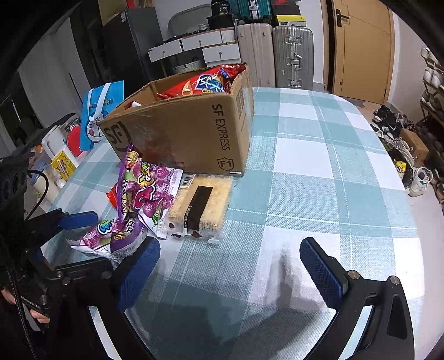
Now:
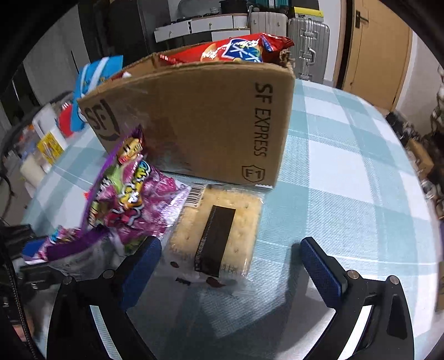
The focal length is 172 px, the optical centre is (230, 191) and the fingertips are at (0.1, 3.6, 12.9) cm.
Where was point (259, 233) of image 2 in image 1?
[231, 203]
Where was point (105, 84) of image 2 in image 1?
[117, 109]
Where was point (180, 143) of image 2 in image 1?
[175, 147]
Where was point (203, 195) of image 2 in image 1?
[192, 181]
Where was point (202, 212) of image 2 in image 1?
[191, 190]
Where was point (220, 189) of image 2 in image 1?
[204, 176]
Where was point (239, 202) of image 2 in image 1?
[215, 182]
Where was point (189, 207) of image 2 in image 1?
[183, 188]
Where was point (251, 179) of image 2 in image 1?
[225, 168]
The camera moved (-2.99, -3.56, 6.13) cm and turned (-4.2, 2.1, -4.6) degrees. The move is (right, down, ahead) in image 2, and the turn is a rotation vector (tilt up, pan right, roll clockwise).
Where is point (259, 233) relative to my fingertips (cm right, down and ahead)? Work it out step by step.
Match in image 1: (231, 203)
Lens distortion: small
Corrected for the turn = (231, 203) rotated by (4.2, -2.1, 4.6) degrees = (224, 190)
Parallax in y = 190 − 233 = -43 px
Pixels from centre = 190 − 191 = -1 px
Depth = (focal length × move down − pixels from centre × move ahead) / parallax = (172 × (-3.56) − (-1) × 6.13) / (-43) = (-612.32 − (-6.13)) / (-43) = -606.19 / (-43) = 14.1 cm
Right of the camera = (x − centre x) × depth / focal length = (259 − 230) × 14.1 / 172 = 2.4 cm
Down from the camera = (y − centre y) × depth / focal length = (233 − 191) × 14.1 / 172 = 3.4 cm
Offset = (right, down, depth) − fingertips = (2.4, 3.4, 14.1) − (0.1, 3.6, 12.9) = (2.3, -0.2, 1.2) cm
Is that point where the fingertips would close? maybe
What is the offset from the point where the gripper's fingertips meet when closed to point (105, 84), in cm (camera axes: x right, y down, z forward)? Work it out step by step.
Match in image 1: (117, 109)
Lens distortion: too large to triangulate
Depth ≈ 14.4 cm
Right of the camera ≈ -16.3 cm
Down from the camera ≈ -14.1 cm
Offset = (right, down, depth) − fingertips = (-16.3, -14.1, 14.4) − (0.1, 3.6, 12.9) = (-16.4, -17.7, 1.5) cm
Is that point where the fingertips would close? no
